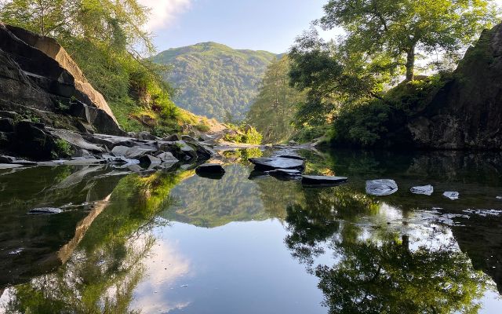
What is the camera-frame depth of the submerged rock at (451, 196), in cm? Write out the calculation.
Edges: (442, 194), (459, 194)
Real size across the line of sight ≈ 28.5 cm
Size in pixels = 459 - 442 = 17 px
Focal length ≈ 320 px
Distance = focal length * real size / size in pixels = 320 * 28.5 / 17 = 536.5 cm
